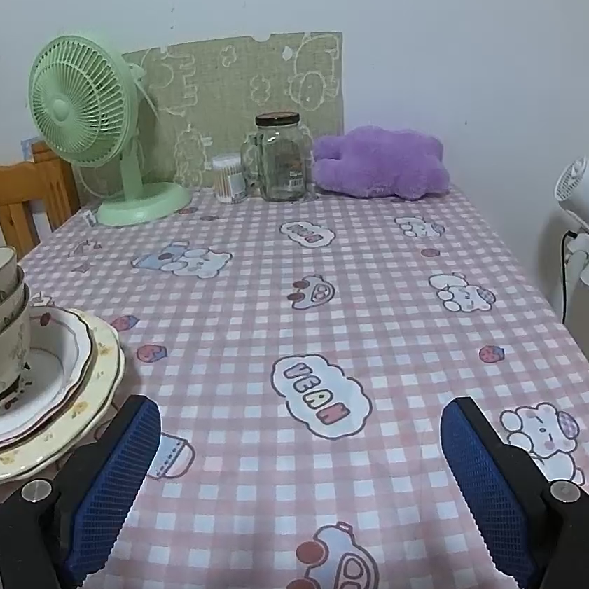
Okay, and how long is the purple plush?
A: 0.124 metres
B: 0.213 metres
B
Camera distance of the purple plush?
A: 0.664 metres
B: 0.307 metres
A
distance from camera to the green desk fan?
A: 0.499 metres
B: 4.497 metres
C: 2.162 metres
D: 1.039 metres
A
